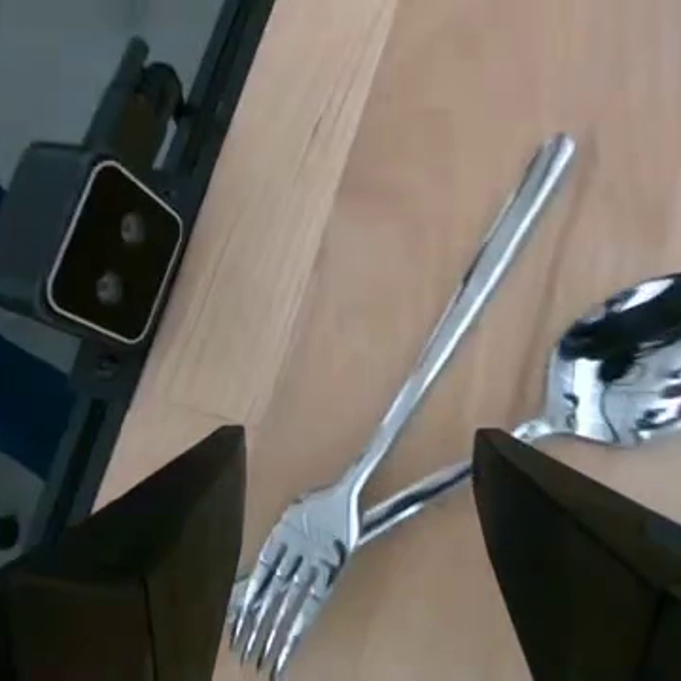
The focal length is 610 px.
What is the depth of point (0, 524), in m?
1.05
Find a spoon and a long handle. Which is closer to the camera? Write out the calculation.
Spoon: at (653, 358), depth ≈ 14.2 cm
Long handle: at (553, 159), depth ≈ 16.9 cm
Depths: 14.2 < 16.9
Closer to the camera: spoon
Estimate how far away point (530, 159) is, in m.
0.17
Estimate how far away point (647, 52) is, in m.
0.17
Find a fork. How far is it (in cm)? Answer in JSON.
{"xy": [316, 532], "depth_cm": 16.2}
